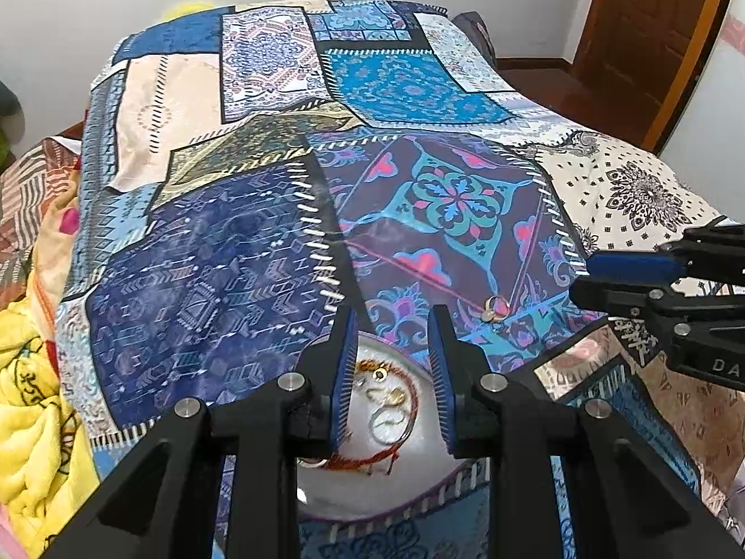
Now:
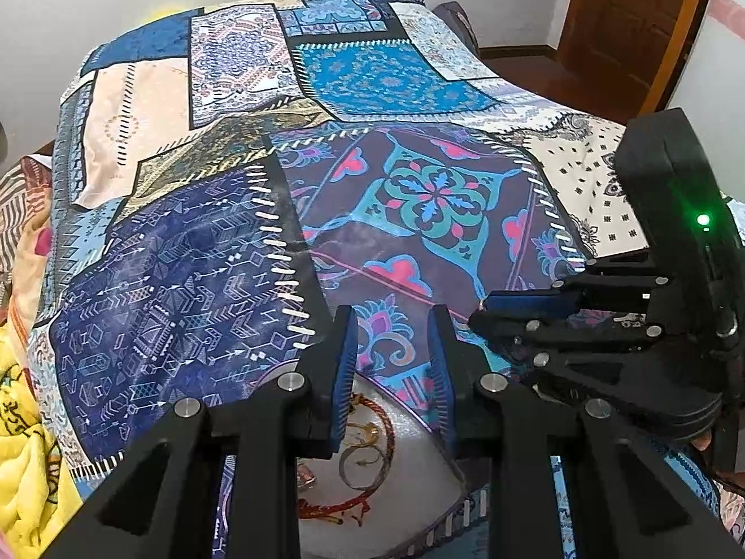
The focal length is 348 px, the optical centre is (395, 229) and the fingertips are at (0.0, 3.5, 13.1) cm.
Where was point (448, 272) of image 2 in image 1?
[465, 265]
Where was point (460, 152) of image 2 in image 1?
[478, 162]
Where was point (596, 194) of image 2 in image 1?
[599, 207]
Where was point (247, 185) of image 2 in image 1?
[289, 180]
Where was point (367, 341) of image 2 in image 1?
[393, 322]
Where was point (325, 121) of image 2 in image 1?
[356, 126]
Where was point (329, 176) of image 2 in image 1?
[363, 176]
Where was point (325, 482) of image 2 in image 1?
[357, 438]
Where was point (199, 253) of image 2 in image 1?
[244, 238]
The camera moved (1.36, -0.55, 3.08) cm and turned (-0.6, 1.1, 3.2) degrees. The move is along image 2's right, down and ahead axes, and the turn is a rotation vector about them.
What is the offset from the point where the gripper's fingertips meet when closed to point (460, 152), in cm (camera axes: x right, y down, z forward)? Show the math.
Same point in image 1: (478, 162)
Lens distortion: small
Without the rotation = (478, 162) rotated by (0.6, -1.1, -3.2) degrees = (467, 154)
Parallax in x = 467 - 460 = 7 px, too small to triangulate
Depth ≈ 27.8 cm
Right of the camera ≈ 5.3 cm
Down from the camera ≈ -6.3 cm
Offset = (right, down, depth) - fingertips = (5.3, -6.3, 27.8) - (0.0, 3.5, 13.1) = (5.3, -9.8, 14.7) cm
Between the fingers? no
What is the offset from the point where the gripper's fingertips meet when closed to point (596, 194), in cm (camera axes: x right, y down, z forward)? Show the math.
Same point in image 1: (599, 207)
Lens distortion: too large to triangulate
Depth ≈ 26.9 cm
Right of the camera ≈ 17.8 cm
Down from the camera ≈ -3.1 cm
Offset = (right, down, depth) - fingertips = (17.8, -3.1, 26.9) - (0.0, 3.5, 13.1) = (17.8, -6.6, 13.8) cm
Between the fingers? no
